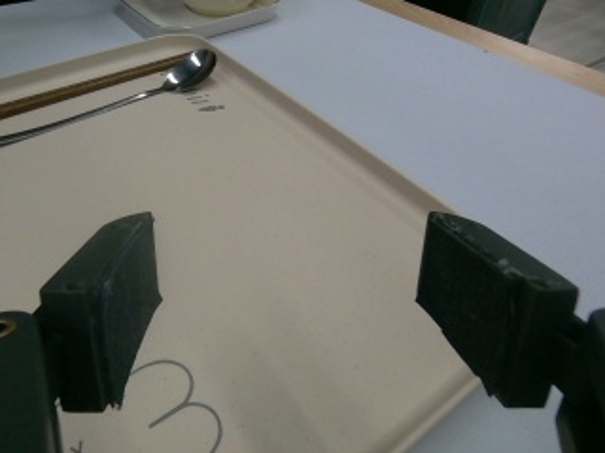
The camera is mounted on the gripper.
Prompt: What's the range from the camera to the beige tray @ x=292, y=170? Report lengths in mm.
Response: 265 millimetres.

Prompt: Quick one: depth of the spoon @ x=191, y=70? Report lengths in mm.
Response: 327 millimetres.

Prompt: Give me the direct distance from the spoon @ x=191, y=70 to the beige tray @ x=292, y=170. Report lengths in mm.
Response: 138 millimetres.

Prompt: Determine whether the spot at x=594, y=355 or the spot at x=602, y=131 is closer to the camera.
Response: The spot at x=594, y=355.

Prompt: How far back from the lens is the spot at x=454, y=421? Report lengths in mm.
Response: 166 millimetres.

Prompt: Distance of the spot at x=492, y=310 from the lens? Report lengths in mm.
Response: 80 millimetres.

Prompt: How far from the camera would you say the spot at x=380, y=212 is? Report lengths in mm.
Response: 242 millimetres.

